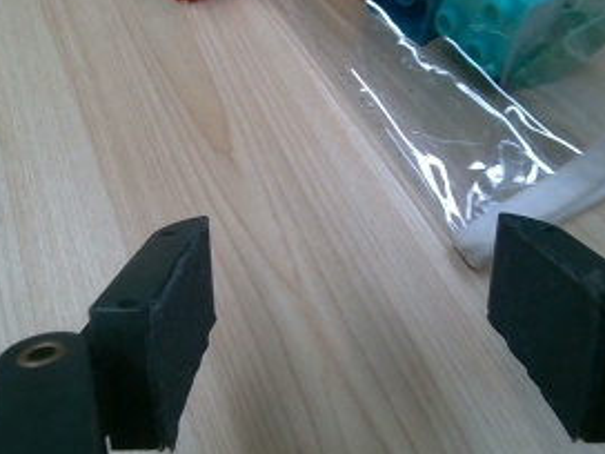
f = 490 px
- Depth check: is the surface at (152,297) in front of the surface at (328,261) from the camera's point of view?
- Yep.
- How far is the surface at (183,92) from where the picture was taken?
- Roughly 0.171 meters.
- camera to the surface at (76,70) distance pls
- Roughly 0.177 meters.
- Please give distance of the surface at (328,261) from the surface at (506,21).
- Roughly 0.093 meters.
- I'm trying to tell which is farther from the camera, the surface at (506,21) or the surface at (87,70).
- The surface at (87,70).
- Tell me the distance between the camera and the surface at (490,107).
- Roughly 0.168 meters.
